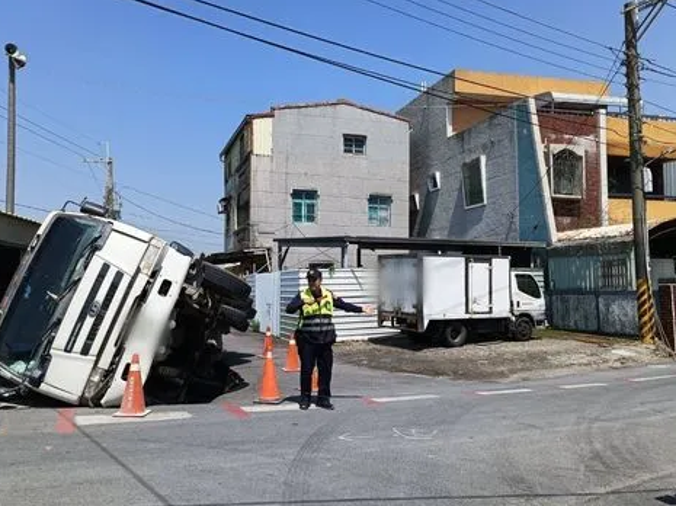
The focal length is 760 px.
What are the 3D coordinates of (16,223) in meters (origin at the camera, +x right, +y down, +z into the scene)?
(-5.90, -0.55, 13.73)

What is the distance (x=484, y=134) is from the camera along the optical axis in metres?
32.1

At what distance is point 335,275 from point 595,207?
1230 cm

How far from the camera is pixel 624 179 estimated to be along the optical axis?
35.0 metres

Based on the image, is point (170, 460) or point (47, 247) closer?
point (170, 460)

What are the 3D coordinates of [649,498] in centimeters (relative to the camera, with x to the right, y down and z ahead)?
(249, 197, 623)

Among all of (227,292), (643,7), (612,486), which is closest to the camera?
(612,486)

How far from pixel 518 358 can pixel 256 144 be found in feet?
65.0

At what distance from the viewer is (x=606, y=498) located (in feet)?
20.3

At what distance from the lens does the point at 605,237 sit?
24.1 meters

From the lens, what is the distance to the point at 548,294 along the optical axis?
2669 cm

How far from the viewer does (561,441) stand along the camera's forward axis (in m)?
8.40

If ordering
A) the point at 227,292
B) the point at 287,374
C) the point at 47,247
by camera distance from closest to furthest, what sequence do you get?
the point at 47,247 → the point at 227,292 → the point at 287,374

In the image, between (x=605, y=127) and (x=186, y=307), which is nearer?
(x=186, y=307)

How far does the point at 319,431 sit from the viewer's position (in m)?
8.67

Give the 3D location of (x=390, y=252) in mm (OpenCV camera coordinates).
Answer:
(2335, -33, 34234)

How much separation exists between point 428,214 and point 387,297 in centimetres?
1696

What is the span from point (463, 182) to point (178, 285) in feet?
81.1

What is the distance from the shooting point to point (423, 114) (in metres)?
38.8

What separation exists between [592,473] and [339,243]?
56.0 feet

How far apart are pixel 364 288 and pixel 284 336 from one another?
3.77m

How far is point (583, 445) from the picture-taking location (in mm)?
8200
